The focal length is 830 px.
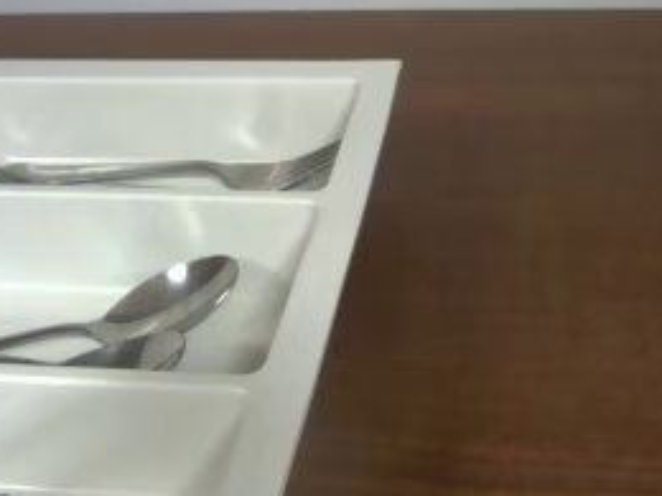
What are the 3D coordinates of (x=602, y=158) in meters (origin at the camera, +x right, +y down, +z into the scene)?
(0.143, -0.047, 0.421)

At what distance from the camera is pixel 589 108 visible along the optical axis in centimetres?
46.5

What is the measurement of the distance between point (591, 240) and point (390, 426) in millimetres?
138

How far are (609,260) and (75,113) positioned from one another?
28.8 centimetres

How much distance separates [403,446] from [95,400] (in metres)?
0.105

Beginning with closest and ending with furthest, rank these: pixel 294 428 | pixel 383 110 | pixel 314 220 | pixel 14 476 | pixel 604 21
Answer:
pixel 294 428 → pixel 14 476 → pixel 314 220 → pixel 383 110 → pixel 604 21

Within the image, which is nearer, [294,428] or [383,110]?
[294,428]

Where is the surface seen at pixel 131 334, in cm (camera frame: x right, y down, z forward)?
(-7.7, 3.4, 33.6)

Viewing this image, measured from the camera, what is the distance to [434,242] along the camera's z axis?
1.258ft

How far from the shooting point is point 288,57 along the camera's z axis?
1.822ft

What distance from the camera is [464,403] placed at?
1.009 feet

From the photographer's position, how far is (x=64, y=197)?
0.363 meters

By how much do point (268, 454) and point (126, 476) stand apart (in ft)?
0.245

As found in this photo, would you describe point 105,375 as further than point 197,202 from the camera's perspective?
No

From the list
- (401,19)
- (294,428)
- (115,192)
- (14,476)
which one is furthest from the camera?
(401,19)

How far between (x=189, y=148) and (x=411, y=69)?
0.517ft

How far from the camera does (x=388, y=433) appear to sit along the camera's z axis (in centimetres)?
30.2

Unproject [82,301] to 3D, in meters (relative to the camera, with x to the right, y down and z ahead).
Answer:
(-0.107, 0.023, 0.377)

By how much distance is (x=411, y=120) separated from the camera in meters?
0.473

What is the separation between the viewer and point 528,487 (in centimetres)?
27.5

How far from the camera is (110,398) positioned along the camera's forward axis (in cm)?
27.4

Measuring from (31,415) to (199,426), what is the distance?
0.188 feet

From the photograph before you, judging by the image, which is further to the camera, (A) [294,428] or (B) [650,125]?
(B) [650,125]
